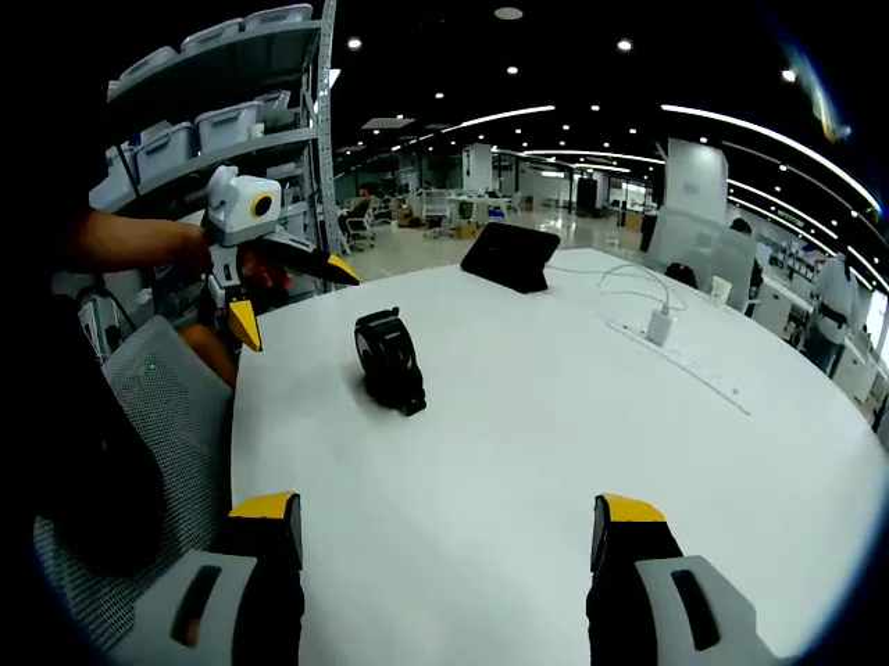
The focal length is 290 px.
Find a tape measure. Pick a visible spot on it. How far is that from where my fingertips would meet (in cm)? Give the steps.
Where the fingertips would meet: pixel (457, 486), depth ≈ 12.5 cm
Tape measure: pixel (388, 360), depth ≈ 27.8 cm
Forward = object depth − fingertip depth = 27.8 − 12.5 = 15.3 cm
Right of the fingertips ≈ -6.2 cm
Down from the fingertips ≈ -5.5 cm
Total distance = √(forward² + right² + down²) = √(15.3² + (-6.2)² + (-5.5)²) = 17.4 cm
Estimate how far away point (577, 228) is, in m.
4.21
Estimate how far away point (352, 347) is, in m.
0.41
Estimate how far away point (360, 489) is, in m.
0.22
